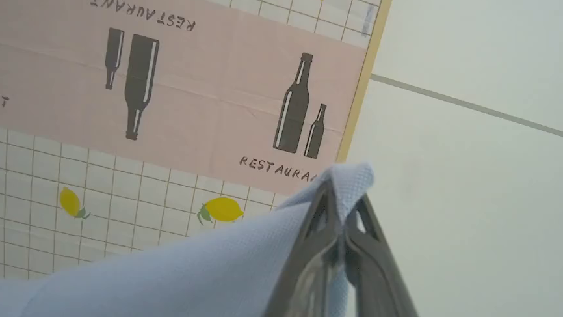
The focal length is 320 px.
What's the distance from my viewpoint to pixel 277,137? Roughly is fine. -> 624 mm
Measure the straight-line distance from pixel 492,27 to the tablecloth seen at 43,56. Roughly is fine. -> 891 mm
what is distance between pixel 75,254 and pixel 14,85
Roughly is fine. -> 332 mm
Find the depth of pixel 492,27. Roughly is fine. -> 656 mm
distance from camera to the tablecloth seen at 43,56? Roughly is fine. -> 614 mm
